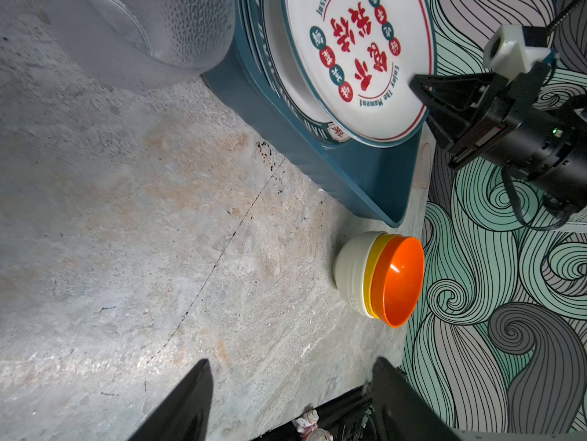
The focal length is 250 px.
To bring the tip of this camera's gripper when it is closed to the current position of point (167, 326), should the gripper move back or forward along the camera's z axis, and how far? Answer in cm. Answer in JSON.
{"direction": "forward", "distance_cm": 9.8}

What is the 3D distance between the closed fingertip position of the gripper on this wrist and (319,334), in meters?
0.285

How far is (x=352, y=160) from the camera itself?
389mm

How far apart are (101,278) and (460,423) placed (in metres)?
0.869

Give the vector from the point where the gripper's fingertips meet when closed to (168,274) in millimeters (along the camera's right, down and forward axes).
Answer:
(-95, -14, 97)

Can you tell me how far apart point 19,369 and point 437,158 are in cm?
98.9

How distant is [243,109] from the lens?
0.635 ft

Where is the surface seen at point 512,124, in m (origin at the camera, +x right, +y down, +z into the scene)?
(0.194, -0.079, 0.222)

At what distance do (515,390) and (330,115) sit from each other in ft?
2.598

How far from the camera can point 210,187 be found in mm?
212

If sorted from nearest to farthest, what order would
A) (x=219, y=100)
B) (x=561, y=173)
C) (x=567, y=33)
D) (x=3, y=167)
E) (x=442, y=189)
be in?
(x=3, y=167) → (x=219, y=100) → (x=561, y=173) → (x=567, y=33) → (x=442, y=189)

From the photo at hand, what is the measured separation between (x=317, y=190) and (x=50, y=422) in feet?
0.971

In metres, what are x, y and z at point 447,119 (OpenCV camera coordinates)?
(0.164, -0.100, 0.266)

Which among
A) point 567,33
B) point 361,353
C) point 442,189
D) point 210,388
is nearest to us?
point 210,388

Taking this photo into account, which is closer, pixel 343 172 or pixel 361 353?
pixel 343 172

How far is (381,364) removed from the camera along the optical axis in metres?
0.087

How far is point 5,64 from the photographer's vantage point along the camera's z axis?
0.406 feet

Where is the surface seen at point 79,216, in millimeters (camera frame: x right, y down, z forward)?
(-129, -2, 148)

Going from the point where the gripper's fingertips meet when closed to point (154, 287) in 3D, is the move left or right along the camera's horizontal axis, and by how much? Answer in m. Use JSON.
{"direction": "left", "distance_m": 0.102}

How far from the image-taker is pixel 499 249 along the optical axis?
26.94 inches

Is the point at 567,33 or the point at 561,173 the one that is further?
the point at 567,33

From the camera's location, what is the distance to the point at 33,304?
0.442ft

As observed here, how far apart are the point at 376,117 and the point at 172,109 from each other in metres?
0.194

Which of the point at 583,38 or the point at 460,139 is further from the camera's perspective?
the point at 583,38

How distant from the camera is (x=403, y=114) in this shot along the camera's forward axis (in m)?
0.274

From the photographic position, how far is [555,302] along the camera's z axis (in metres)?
0.596

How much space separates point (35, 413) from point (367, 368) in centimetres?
50.3
